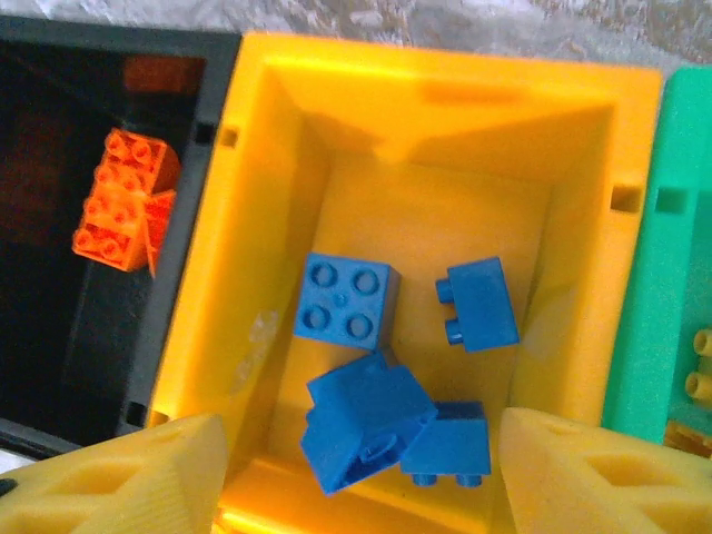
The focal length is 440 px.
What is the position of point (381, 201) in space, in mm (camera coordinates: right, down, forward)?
(11, -30, 198)

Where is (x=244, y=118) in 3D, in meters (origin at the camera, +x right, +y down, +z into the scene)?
(-0.035, -0.045, 0.132)

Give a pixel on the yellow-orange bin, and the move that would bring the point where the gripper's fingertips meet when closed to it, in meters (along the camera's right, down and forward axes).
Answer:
[445, 89], offset (0.024, -0.087, 0.031)

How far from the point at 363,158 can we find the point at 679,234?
0.424 ft

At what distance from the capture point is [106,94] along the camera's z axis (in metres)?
0.19

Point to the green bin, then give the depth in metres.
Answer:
(656, 312), 0.103 metres

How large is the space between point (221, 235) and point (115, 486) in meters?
0.07

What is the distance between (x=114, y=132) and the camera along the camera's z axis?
0.21 meters

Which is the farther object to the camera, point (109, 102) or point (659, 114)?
point (109, 102)

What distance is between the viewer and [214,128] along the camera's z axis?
135 mm

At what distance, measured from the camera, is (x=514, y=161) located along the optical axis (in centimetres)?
16.3

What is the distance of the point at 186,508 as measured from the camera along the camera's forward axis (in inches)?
2.94

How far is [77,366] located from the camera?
22.6 cm

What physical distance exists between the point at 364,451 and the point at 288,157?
0.10m

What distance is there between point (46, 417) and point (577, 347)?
218 millimetres

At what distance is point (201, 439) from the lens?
0.08 m

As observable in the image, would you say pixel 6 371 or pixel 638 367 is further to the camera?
pixel 6 371

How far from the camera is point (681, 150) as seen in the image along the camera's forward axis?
0.346ft
